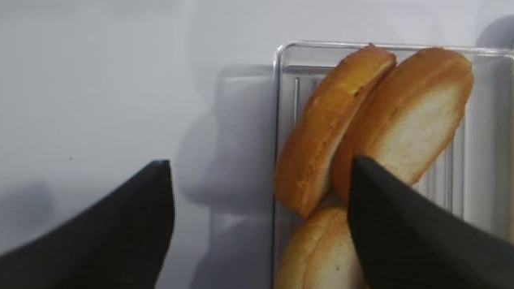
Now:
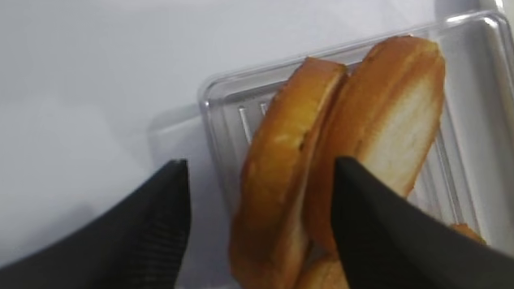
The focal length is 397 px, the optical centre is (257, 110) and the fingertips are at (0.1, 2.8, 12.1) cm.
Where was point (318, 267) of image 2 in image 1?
[329, 209]
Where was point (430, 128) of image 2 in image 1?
[446, 135]
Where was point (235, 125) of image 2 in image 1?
[289, 90]
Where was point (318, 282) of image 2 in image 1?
[328, 218]
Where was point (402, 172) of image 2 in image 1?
[416, 159]
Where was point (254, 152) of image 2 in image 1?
[320, 89]
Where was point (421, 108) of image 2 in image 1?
[445, 110]
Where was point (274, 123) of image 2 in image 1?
[340, 75]
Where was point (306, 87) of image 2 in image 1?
[368, 58]
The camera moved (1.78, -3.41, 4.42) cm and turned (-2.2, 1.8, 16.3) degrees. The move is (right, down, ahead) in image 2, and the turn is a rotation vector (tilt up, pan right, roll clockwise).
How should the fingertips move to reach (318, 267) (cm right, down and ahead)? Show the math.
Same point in image 1: (329, 209)
Lens distortion: small
Without the rotation = (329, 209) rotated by (2.2, -1.8, -16.3) degrees = (338, 171)
Disparity in y = 171 - 267 = -96 px
Pixels from centre = 171 - 110 = 61 px
Depth = (focal length * move down - pixels from centre * move ahead) / disparity = (397 * (-3.41) - 61 * 4.42) / (-96) = (-1353.77 - 269.62) / (-96) = -1623.39 / (-96) = 16.9 cm
Right of the camera = (x - centre x) * depth / focal length = (318 - 257) * 16.9 / 397 = 2.6 cm
Down from the camera = (y - centre y) * depth / focal length = (267 - 110) * 16.9 / 397 = 6.7 cm
Offset = (right, down, depth) - fingertips = (2.6, 6.7, 16.9) - (0.1, 2.8, 12.1) = (2.5, 3.9, 4.8) cm
Between the fingers? no
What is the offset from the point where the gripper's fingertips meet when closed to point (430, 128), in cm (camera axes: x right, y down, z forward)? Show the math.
Same point in image 1: (446, 135)
Lens distortion: small
Without the rotation = (446, 135) rotated by (2.2, -1.8, -16.3) degrees = (429, 68)
Disparity in y = 68 - 128 = -60 px
Pixels from centre = 68 - 110 = -42 px
Depth = (focal length * move down - pixels from centre * move ahead) / disparity = (397 * (-3.41) - (-42) * 4.42) / (-60) = (-1353.77 - (-185.64)) / (-60) = -1168.13 / (-60) = 19.5 cm
Right of the camera = (x - centre x) * depth / focal length = (430 - 257) * 19.5 / 397 = 8.5 cm
Down from the camera = (y - centre y) * depth / focal length = (128 - 110) * 19.5 / 397 = 0.9 cm
Offset = (right, down, depth) - fingertips = (8.5, 0.9, 19.5) - (0.1, 2.8, 12.1) = (8.4, -1.9, 7.4) cm
Between the fingers? no
